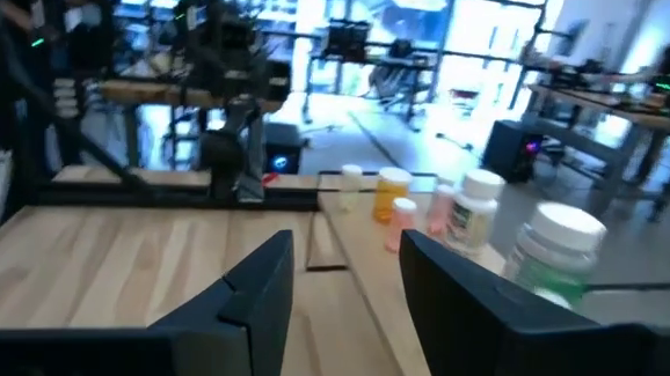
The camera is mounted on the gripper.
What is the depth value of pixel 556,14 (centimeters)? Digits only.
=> 454.6
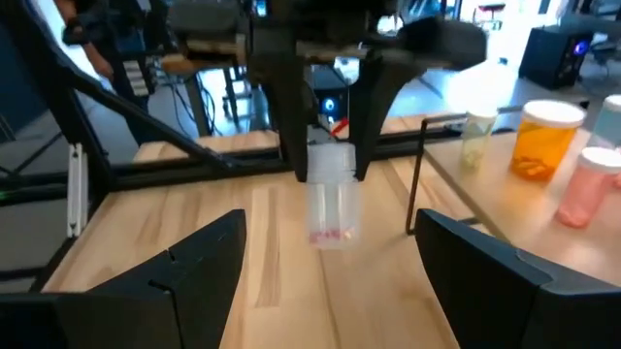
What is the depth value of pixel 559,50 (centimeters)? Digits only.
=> 269.7
